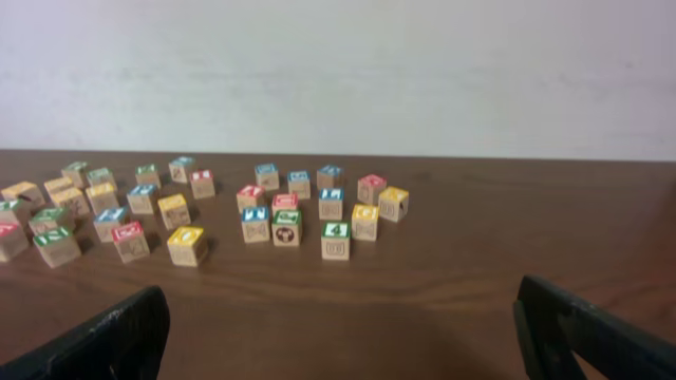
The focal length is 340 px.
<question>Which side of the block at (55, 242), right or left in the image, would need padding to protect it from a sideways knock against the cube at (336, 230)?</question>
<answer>right</answer>
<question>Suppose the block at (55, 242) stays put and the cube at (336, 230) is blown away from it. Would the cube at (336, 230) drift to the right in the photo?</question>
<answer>yes</answer>
